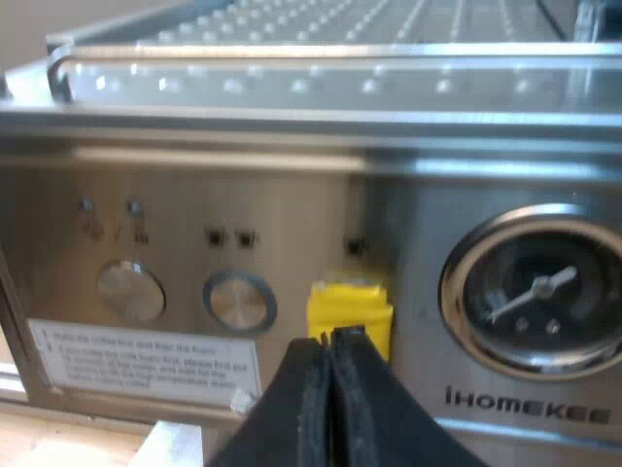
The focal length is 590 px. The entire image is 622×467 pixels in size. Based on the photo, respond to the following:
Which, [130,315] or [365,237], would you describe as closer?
[365,237]

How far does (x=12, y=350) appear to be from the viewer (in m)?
0.184

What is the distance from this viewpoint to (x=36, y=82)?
160 mm

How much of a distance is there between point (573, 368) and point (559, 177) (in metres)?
0.050

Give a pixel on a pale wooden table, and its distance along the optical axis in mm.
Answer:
(44, 432), 495 mm

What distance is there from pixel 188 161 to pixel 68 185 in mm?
34

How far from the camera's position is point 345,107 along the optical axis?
13.5 cm

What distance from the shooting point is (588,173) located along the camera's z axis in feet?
0.401

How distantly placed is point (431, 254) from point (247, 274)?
0.153 ft

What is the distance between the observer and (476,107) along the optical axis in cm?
13.2

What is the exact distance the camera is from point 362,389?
92 millimetres

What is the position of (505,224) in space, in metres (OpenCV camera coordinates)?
(0.041, -0.004, 0.131)

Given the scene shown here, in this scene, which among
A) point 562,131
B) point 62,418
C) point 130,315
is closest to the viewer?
point 562,131

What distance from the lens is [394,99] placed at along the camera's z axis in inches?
5.45

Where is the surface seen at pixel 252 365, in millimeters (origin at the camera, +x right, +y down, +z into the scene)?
(-19, 34, 166)

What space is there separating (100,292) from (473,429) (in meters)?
0.108

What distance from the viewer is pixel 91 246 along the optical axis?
157mm

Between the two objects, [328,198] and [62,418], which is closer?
[328,198]
